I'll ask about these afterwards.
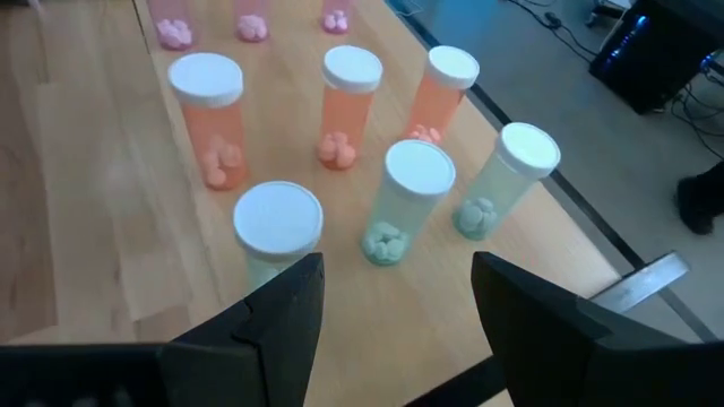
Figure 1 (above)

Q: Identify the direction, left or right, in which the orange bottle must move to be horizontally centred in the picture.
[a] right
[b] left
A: a
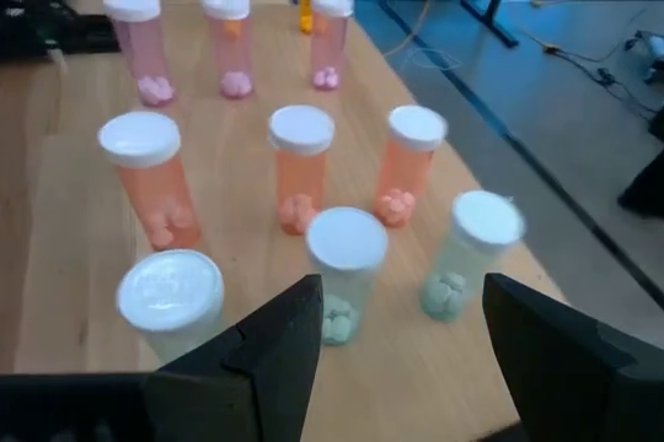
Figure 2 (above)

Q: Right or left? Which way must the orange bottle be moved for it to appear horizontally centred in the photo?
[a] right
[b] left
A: a
